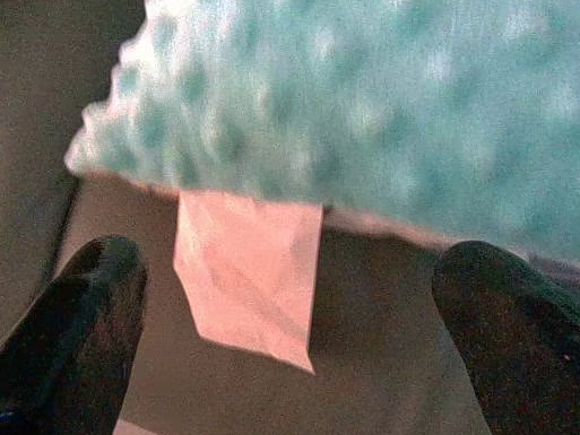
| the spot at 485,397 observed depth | 3.3 inches. |
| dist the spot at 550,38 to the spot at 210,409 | 7.1 inches. |
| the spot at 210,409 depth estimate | 7.7 inches. |
